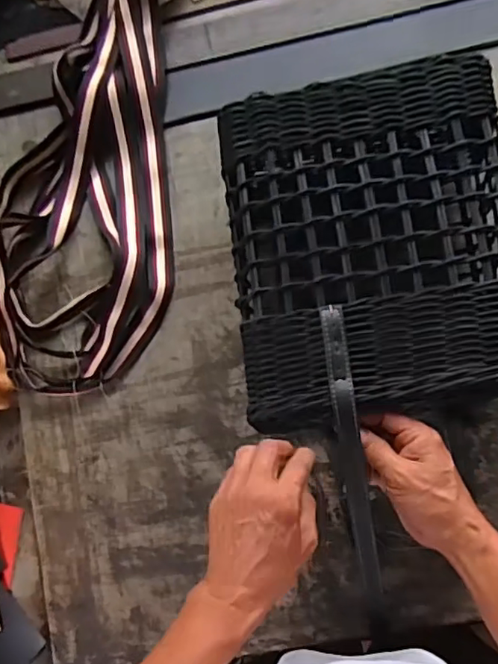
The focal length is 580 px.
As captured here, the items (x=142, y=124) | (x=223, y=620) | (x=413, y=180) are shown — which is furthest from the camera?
(x=142, y=124)

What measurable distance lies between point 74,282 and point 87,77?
0.226 metres

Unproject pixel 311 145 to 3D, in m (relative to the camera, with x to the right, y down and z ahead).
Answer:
(0.056, -0.156, 0.539)

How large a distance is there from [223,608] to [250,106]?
43.3 cm

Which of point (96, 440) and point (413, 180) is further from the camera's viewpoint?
point (96, 440)

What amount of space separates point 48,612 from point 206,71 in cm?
63.8

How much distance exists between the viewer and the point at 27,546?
621 mm

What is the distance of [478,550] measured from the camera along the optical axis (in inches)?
15.95

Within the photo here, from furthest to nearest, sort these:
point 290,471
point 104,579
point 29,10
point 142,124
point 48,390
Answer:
point 29,10 → point 142,124 → point 48,390 → point 104,579 → point 290,471

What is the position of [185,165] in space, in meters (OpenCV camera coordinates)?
(-0.071, -0.182, 0.705)

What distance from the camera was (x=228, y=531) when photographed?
40.1cm

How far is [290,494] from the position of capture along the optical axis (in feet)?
1.311

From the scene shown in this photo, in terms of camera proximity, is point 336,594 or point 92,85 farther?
point 92,85

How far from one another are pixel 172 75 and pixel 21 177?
0.212m

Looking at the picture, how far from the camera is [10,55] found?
31.71 inches

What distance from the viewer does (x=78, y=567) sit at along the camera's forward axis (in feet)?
1.947

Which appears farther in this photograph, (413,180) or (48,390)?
(48,390)

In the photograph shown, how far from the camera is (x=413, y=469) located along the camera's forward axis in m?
0.437

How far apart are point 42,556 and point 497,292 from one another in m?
0.531

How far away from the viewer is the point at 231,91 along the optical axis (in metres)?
0.727

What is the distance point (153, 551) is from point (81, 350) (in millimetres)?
236

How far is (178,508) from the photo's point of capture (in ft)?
1.953

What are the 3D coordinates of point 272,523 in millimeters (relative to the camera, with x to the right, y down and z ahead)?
(17, 136, 388)
